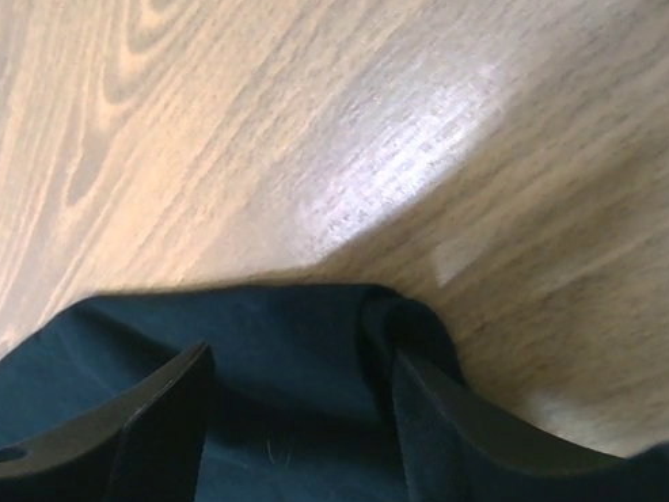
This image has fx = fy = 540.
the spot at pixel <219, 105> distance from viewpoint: 6.1 inches
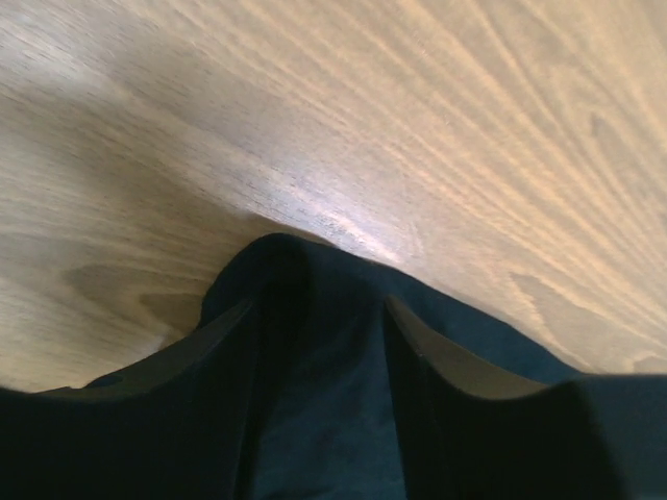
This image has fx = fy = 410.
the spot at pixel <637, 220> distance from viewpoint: 10.6 inches
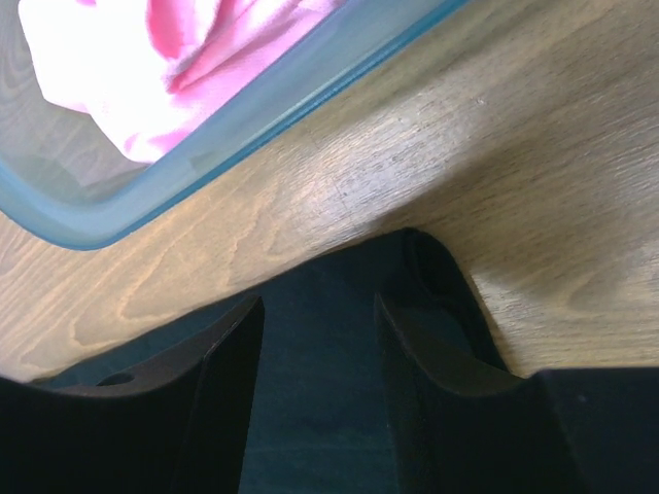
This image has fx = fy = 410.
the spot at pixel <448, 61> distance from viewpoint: 5.1 inches
